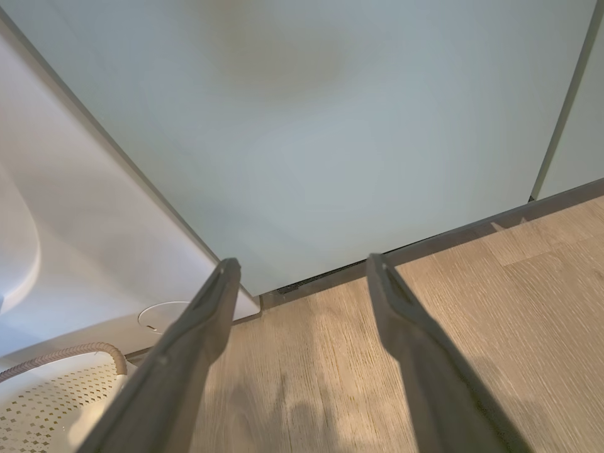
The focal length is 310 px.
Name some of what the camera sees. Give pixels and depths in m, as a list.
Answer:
- washing machine [60,207]: 0.284 m
- pale green cabinet door [311,126]: 0.271 m

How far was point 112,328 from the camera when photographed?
0.46m

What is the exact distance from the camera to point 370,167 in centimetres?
31.9

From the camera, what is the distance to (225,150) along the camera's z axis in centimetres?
27.2

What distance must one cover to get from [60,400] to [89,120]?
50.9 cm

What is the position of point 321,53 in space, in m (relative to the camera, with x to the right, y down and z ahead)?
(0.015, -0.129, 0.228)

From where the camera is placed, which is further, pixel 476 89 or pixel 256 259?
pixel 256 259

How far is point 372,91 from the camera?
0.26 m

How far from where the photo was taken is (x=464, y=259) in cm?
49.1

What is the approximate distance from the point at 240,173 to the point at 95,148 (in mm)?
119

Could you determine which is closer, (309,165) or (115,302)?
(309,165)

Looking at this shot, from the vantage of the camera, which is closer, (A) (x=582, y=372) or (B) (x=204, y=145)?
(B) (x=204, y=145)

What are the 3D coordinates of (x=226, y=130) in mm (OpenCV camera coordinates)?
(-64, -81, 259)

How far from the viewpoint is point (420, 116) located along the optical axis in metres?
0.28

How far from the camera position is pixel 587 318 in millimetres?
387

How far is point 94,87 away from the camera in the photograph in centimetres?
21.5

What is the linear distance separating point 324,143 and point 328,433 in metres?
0.36

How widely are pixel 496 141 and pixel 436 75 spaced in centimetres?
12.2
